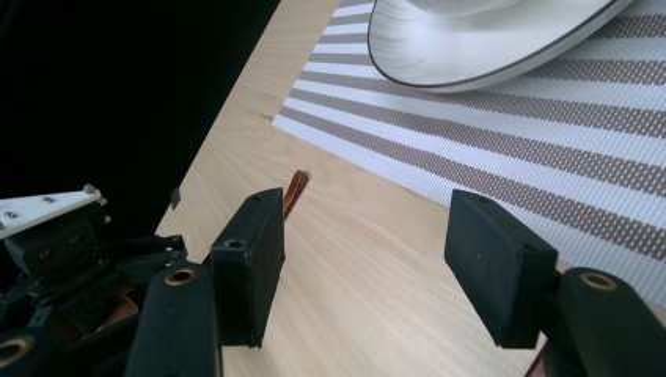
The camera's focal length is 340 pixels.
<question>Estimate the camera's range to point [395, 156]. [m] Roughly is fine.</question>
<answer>0.23 meters</answer>
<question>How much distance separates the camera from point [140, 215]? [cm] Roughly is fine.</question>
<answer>107 centimeters</answer>
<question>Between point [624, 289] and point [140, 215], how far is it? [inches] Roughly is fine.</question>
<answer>47 inches</answer>
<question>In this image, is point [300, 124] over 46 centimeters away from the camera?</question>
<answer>No</answer>
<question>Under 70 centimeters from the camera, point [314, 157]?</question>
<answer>Yes</answer>
